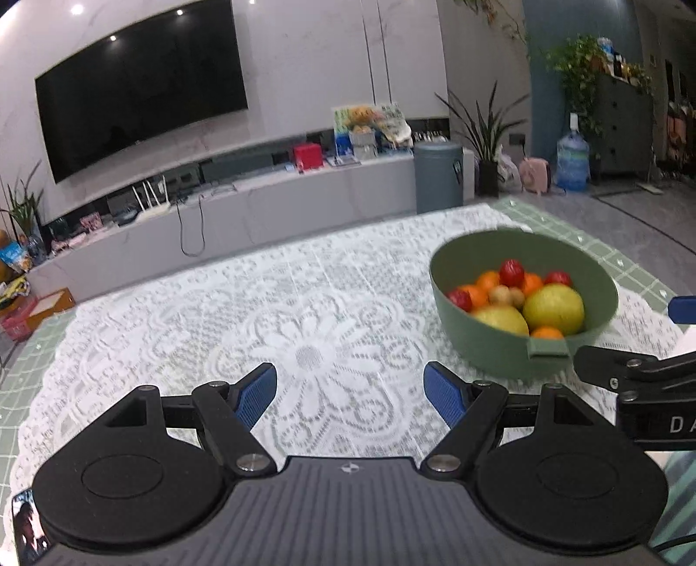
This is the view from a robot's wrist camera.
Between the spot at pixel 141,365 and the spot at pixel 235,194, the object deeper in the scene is the spot at pixel 235,194.
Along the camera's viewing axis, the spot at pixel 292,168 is 1.65 m out.
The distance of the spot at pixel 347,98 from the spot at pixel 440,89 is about 0.60 m.
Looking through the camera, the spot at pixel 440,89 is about 1.65 m away.
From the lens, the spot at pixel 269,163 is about 1.69 m away.
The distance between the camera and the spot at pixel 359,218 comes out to 1.68 m.
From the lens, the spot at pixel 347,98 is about 1.58 m away.
